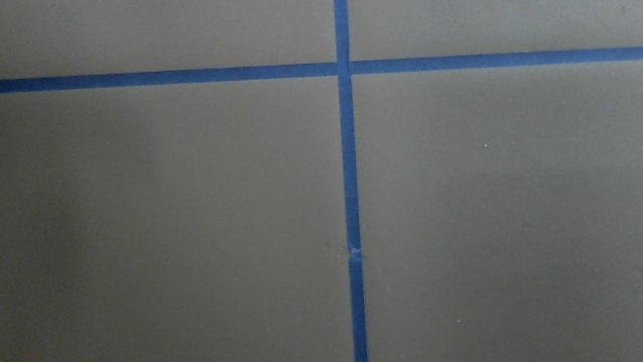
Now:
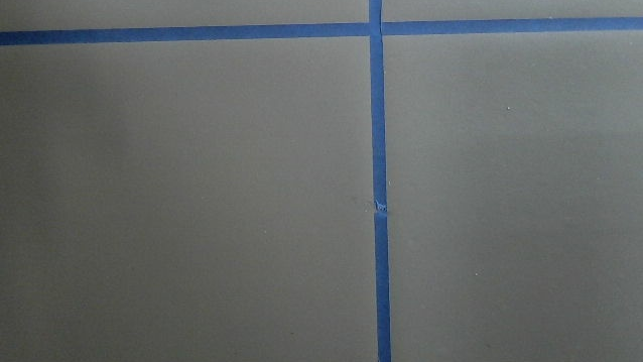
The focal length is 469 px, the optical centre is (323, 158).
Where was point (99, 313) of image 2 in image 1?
out of view
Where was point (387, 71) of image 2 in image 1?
[357, 110]
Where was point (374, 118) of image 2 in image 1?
[345, 159]
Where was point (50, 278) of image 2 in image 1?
[18, 331]
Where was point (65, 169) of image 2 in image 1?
[32, 219]
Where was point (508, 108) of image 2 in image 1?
[485, 145]
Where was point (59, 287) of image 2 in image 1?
[27, 340]
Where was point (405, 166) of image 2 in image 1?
[379, 209]
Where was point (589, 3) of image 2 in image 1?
[565, 35]
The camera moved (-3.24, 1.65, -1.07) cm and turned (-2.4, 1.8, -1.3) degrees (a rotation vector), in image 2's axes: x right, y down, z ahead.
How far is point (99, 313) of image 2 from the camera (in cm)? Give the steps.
Match in image 1: out of view, so can't triangulate
Depth ~ 34.8 cm
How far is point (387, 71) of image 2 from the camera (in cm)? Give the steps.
Match in image 1: (357, 110)
Lens distortion: small
With the camera's turn undone = (357, 110) rotated by (2.4, -1.8, 1.3) degrees = (344, 91)
Parallax in x = 344 - 387 = -43 px
Pixels from centre = 344 - 323 = 21 px
Depth = (focal length * move right - pixels from centre * move ahead) / parallax = (469 * (-3.24) - 21 * (-1.07)) / (-43) = (-1519.56 - (-22.47)) / (-43) = -1497.09 / (-43) = 34.8 cm
